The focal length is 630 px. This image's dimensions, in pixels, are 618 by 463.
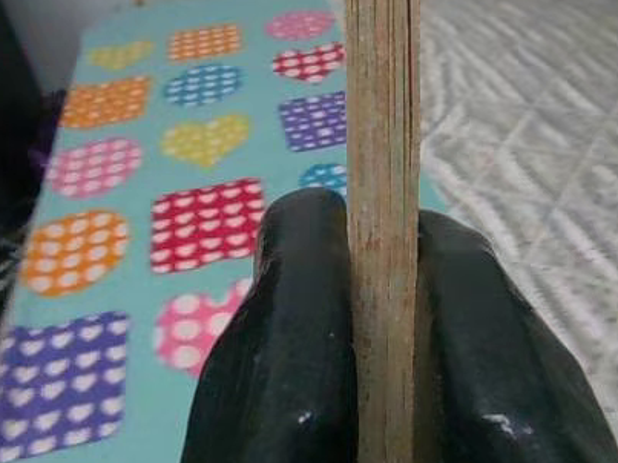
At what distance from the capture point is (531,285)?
1.893 feet

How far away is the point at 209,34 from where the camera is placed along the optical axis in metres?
1.140

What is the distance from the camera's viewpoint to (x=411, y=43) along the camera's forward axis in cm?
7.6

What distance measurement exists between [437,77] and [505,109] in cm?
14.0

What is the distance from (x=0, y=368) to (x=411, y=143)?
62.1cm

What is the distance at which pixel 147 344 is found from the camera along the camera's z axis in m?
0.601

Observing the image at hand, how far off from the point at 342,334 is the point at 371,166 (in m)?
0.022

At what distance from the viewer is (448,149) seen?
766mm

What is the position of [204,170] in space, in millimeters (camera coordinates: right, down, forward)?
(-134, -79, 809)

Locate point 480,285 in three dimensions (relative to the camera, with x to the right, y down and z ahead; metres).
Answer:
(0.019, 0.006, 0.070)

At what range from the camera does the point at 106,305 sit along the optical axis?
0.650 metres

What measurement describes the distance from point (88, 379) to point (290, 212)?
548 mm

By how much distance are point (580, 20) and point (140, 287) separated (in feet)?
2.668

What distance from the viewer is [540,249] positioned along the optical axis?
61.2cm

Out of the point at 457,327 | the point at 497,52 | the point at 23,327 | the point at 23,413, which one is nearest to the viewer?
the point at 457,327

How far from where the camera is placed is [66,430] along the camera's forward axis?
1.772 ft

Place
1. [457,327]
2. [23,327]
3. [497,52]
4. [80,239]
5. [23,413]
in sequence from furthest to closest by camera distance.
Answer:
[497,52] → [80,239] → [23,327] → [23,413] → [457,327]

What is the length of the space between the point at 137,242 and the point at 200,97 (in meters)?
0.328

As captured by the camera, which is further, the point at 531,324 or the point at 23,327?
the point at 23,327

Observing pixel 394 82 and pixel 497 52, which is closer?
pixel 394 82

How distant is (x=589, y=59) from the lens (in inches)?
34.78

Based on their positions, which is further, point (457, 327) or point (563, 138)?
point (563, 138)

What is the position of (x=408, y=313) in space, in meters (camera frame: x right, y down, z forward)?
(0.012, 0.010, 0.077)
